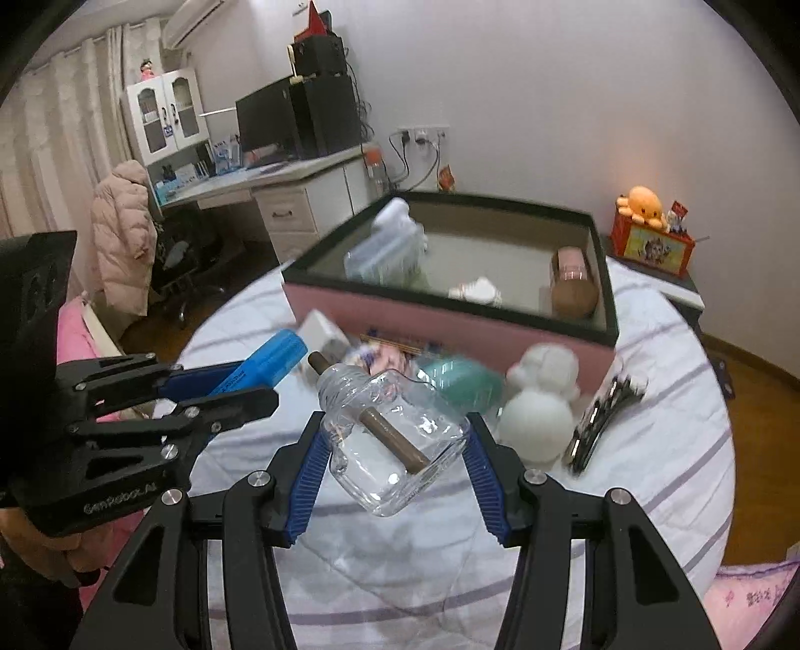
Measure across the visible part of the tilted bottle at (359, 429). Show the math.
Physical size ≈ 4.3 cm
Edges: (330, 459), (410, 379)
Size in the image = √((410 − 330)² + (459 − 379)²) = 113 px
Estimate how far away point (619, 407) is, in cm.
17.5
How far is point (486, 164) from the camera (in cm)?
112.0
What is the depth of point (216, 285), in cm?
193.6
